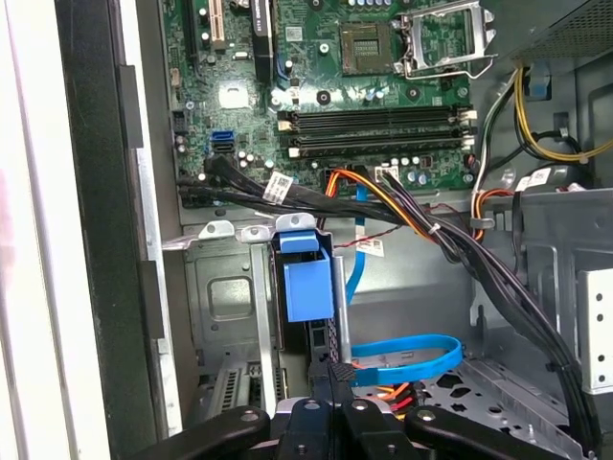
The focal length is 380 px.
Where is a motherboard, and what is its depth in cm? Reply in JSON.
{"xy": [292, 88], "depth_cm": 30.3}
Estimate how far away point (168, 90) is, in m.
0.291
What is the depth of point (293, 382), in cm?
17.5
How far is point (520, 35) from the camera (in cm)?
26.4
